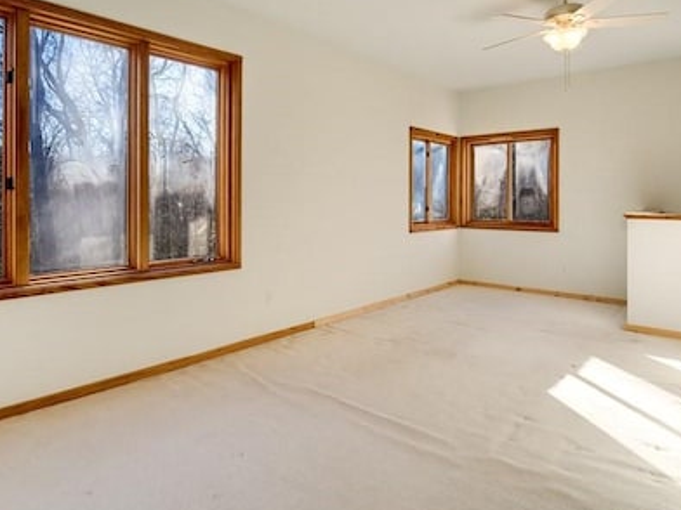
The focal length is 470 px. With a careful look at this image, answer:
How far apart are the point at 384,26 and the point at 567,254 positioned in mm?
3789

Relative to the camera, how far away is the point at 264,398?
300 cm

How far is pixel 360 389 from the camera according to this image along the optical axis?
3.18 m

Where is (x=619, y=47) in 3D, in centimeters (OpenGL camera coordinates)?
(284, 215, -480)

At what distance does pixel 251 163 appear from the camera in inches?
152

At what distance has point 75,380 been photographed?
291cm

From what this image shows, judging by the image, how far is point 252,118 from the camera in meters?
3.82

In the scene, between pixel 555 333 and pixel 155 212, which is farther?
pixel 555 333

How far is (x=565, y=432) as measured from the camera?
267 centimetres

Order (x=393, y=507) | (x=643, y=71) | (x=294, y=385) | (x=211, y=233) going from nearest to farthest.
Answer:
(x=393, y=507) < (x=294, y=385) < (x=211, y=233) < (x=643, y=71)

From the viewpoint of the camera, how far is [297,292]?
4.43 m

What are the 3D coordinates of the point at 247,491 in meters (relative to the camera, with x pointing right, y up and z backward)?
(-0.40, -0.99, -2.07)

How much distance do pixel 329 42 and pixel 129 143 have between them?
2335 millimetres

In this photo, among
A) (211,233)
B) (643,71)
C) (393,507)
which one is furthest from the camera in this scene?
(643,71)

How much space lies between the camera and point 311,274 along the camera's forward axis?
15.0 ft

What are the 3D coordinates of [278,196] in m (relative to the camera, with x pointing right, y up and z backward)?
(-0.56, 0.53, -4.14)

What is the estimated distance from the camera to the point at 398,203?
226 inches

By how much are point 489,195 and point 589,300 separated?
1877mm

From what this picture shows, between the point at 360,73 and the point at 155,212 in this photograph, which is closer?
the point at 155,212

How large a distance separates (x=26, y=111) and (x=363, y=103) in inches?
131

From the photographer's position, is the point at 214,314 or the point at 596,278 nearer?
the point at 214,314

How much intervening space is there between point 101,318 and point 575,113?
5759 mm

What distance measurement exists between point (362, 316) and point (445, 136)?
3024mm
